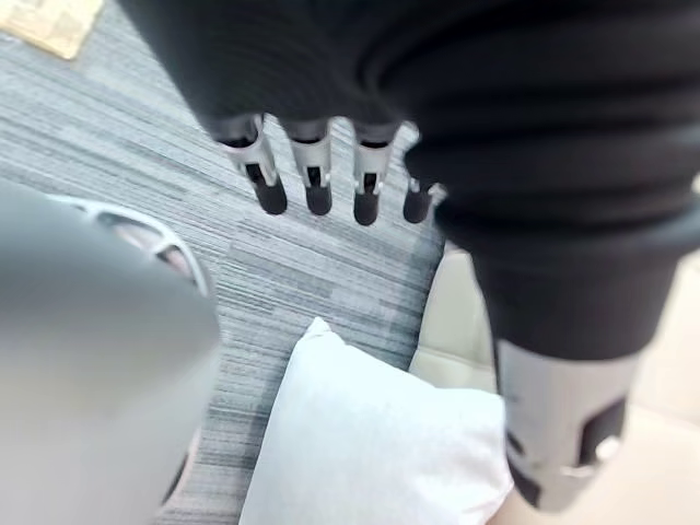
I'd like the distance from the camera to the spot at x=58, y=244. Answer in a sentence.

It's roughly 5.4 inches from the lens.

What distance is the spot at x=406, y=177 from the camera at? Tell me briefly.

Roughly 26.7 inches.

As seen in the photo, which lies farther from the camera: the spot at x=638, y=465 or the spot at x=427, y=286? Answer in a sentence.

The spot at x=427, y=286 is the farther one.

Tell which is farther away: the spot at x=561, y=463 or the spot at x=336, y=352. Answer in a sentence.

I'd go with the spot at x=336, y=352.

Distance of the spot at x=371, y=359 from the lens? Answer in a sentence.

The spot at x=371, y=359 sits about 20.7 inches away.

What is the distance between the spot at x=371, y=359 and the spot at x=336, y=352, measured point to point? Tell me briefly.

2.3 inches

